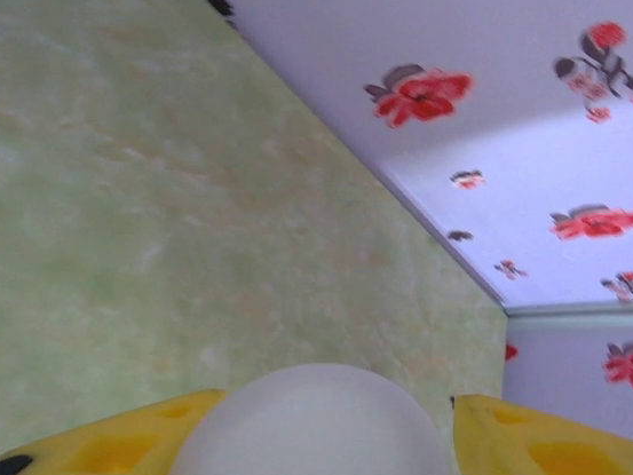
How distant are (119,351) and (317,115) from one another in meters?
0.36

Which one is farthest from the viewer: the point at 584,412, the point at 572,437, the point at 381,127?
the point at 584,412

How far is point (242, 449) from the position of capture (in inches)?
2.89

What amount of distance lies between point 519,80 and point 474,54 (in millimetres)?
57

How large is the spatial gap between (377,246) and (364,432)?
20.54 inches

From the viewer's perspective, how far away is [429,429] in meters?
0.08

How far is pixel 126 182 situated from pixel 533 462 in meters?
0.35

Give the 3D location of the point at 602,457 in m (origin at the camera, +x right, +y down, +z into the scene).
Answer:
(0.043, 0.033, 0.064)

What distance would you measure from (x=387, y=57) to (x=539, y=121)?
18.8 centimetres

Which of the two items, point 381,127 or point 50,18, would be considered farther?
point 381,127

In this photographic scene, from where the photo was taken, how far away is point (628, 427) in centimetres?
71.8

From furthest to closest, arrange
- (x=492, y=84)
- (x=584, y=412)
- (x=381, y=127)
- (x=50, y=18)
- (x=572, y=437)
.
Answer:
(x=584, y=412) → (x=381, y=127) → (x=492, y=84) → (x=50, y=18) → (x=572, y=437)

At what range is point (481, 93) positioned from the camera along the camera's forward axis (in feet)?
1.58

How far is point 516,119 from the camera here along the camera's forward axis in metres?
0.50

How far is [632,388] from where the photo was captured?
29.17 inches

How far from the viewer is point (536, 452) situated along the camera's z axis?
0.07m

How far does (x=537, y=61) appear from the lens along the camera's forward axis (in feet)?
1.43

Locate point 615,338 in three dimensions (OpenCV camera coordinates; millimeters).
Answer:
(551, 186, 797)

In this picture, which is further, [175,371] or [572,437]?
[175,371]

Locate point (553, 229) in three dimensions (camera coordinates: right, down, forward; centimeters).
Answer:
(35.6, -1.2, 65.8)

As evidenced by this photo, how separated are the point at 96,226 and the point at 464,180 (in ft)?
1.52

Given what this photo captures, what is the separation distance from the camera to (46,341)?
30.0 centimetres
